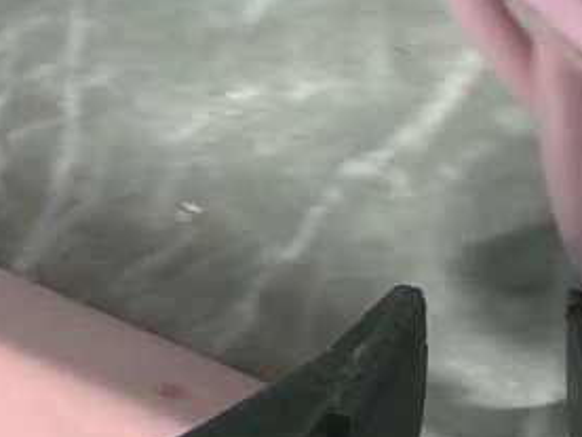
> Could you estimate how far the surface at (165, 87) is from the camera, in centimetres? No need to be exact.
18 centimetres
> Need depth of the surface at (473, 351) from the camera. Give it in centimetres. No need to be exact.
16 centimetres
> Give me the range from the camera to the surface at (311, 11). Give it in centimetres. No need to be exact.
16 centimetres
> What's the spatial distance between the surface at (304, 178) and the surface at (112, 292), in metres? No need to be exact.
0.05 metres
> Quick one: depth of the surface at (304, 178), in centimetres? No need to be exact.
17 centimetres
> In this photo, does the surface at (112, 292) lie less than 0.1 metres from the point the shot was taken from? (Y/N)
N
